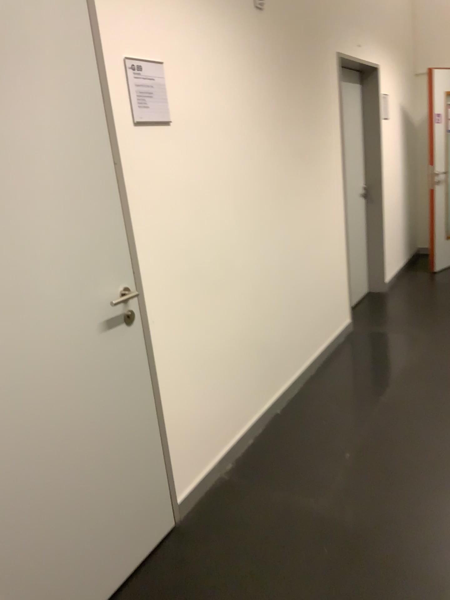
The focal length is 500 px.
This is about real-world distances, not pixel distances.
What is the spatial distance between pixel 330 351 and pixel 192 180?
190 cm

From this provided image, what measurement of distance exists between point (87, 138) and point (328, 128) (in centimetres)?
230

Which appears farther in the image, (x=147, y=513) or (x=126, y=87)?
(x=147, y=513)

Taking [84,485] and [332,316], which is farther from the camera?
[332,316]

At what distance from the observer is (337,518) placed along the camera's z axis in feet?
6.48

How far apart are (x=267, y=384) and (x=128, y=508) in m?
1.20

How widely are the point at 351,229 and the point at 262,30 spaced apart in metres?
2.16

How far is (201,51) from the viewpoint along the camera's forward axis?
2.13 m

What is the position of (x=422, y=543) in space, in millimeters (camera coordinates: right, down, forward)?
(709, 897, 1803)

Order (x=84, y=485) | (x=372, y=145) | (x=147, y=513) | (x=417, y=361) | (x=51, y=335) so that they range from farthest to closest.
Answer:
1. (x=372, y=145)
2. (x=417, y=361)
3. (x=147, y=513)
4. (x=84, y=485)
5. (x=51, y=335)

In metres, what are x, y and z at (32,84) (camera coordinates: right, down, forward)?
(-0.54, -0.59, 1.41)

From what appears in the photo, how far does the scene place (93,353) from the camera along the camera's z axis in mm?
1651

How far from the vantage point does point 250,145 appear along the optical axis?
8.32 feet

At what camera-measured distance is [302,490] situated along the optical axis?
7.10 feet

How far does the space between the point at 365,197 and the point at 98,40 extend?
11.2 feet

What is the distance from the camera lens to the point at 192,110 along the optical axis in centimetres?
209

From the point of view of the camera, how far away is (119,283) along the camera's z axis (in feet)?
5.75

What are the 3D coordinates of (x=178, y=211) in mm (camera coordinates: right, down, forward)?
(-185, -333, 2033)

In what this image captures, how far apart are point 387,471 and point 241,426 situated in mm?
749

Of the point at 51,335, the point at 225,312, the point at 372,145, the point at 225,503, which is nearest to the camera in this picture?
the point at 51,335

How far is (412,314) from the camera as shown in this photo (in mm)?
4152

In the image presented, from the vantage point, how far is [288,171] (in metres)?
2.93
